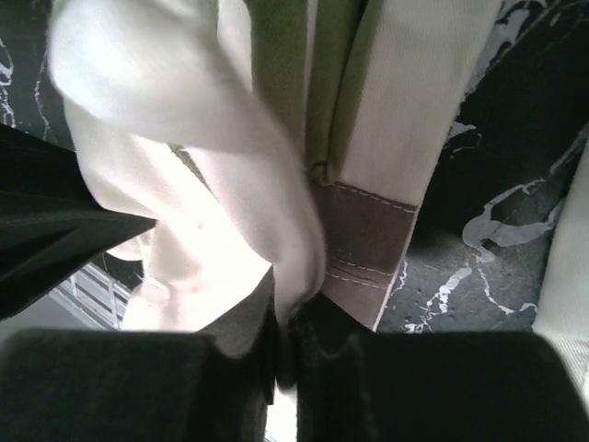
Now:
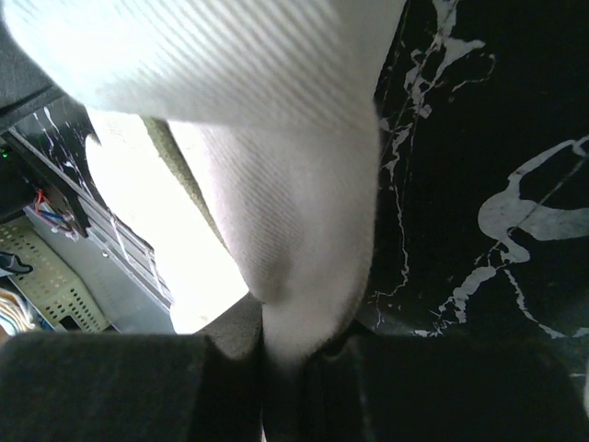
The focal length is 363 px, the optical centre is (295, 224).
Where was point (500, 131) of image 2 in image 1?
[481, 178]
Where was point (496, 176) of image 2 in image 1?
[476, 205]
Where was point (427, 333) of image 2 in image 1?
[415, 326]
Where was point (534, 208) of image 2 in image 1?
[499, 226]
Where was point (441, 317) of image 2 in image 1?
[427, 310]
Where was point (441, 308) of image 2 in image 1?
[428, 303]
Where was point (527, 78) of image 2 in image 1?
[499, 149]
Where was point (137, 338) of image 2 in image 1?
on the gripper
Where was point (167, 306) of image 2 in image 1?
hidden
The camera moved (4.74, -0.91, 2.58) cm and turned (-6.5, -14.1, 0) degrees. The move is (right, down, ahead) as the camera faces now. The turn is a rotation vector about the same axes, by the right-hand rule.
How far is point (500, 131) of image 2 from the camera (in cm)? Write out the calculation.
In image 1: (481, 178)
Lens distortion: small
With the camera's turn undone = (481, 178) rotated by (6.5, 14.1, 0) degrees = (620, 122)
Parallax in x = 620 - 500 = 120 px
Pixels from centre = 620 - 295 = 325 px
Depth = (focal length * move right - pixels from centre * move ahead) / parallax = (363 * 4.74 - 325 * 2.58) / 120 = (1720.62 - 838.5) / 120 = 882.12 / 120 = 7.4 cm
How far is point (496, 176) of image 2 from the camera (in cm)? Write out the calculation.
In image 1: (476, 205)
Lens distortion: small
With the camera's turn undone = (476, 205) rotated by (6.5, 14.1, 0) degrees = (610, 156)
Parallax in x = 610 - 496 = 114 px
Pixels from centre = 610 - 295 = 315 px
Depth = (focal length * move right - pixels from centre * move ahead) / parallax = (363 * 4.74 - 315 * 2.58) / 114 = (1720.62 - 812.7) / 114 = 907.92 / 114 = 8.0 cm
